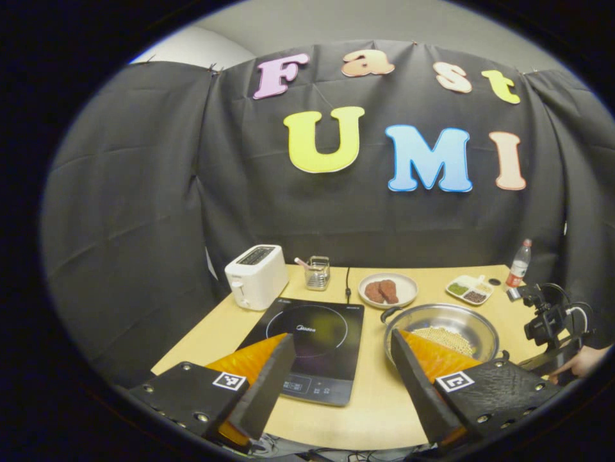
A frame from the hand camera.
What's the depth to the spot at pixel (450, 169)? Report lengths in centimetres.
approx. 66.3 cm
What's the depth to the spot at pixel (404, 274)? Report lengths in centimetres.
approx. 78.0 cm
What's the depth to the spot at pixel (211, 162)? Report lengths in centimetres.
approx. 94.8 cm
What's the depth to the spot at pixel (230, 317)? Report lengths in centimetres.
approx. 59.6 cm
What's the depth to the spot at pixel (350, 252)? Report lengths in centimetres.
approx. 88.4 cm
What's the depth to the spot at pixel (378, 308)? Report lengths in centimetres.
approx. 59.2 cm
